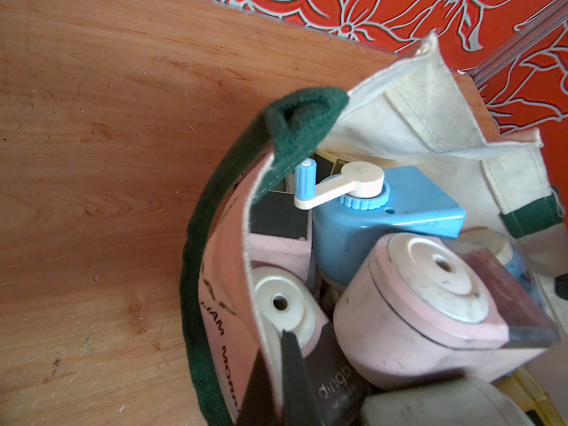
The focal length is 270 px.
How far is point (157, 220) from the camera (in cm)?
27.0
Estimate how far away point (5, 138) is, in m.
0.246
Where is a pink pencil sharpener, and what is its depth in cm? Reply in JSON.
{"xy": [434, 314], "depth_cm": 11.6}
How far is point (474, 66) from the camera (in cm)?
72.2
